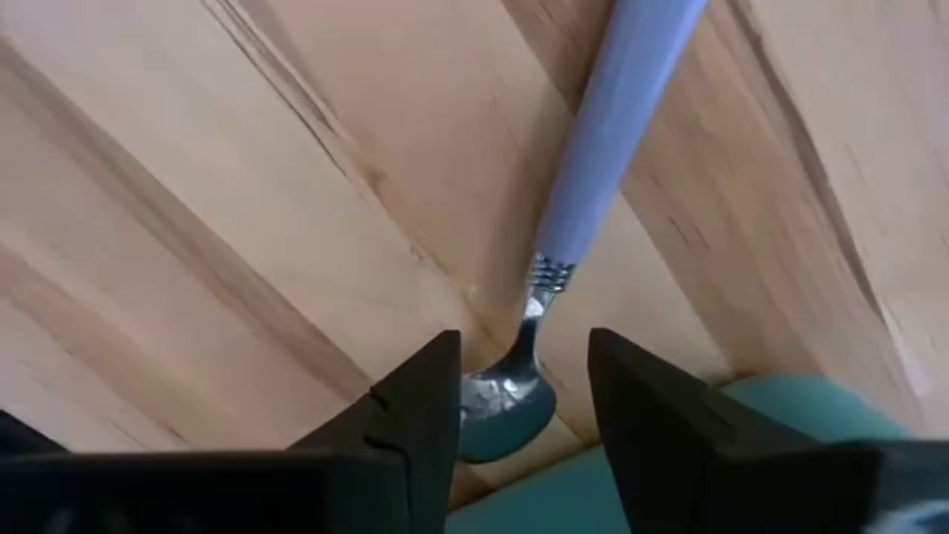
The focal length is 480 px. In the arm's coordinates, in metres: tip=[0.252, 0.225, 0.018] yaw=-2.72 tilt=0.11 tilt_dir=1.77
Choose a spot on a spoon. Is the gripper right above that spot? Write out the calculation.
Spoon: pixel (509, 399)
Going straight down, the gripper lands at: (525, 298)
Offset right in the image: about -0.003 m
Offset up in the image: about -0.035 m
Image right, in the arm's axes = (cos(yaw), sin(yaw)) = (cos(-2.72), sin(-2.72)) = (-0.912, -0.409)
Image up, in the arm's axes = (-sin(yaw), cos(yaw)) = (0.409, -0.912)
Move = offset right * image right + offset up * image up = -0.003 * (-0.912, -0.409) + (-0.035) * (0.409, -0.912) = (-0.012, 0.033) m
Target = tip + move = (0.252, 0.225) + (-0.012, 0.033) = (0.240, 0.258) m
Length of the move = sqrt((-0.012)^2 + 0.033^2) = 0.035 m
Lined up (within 0.02 m)? 0.035 >= 0.02, so no
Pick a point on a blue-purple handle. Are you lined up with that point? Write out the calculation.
Blue-purple handle: pixel (650, 28)
Going straight down, the gripper lands at: (525, 298)
Offset right in the image: about 0.022 m
Offset up in the image: about 0.066 m
Image right, in the arm's axes = (cos(yaw), sin(yaw)) = (cos(-2.72), sin(-2.72)) = (-0.912, -0.409)
Image up, in the arm's axes = (-sin(yaw), cos(yaw)) = (0.409, -0.912)
Move = offset right * image right + offset up * image up = 0.022 * (-0.912, -0.409) + 0.066 * (0.409, -0.912) = (0.007, -0.069) m
Target = tip + move = (0.252, 0.225) + (0.007, -0.069) = (0.259, 0.156) m
Length of the move = sqrt(0.007^2 + (-0.069)^2) = 0.069 m
Lined up (within 0.02 m)? 0.069 >= 0.02, so no
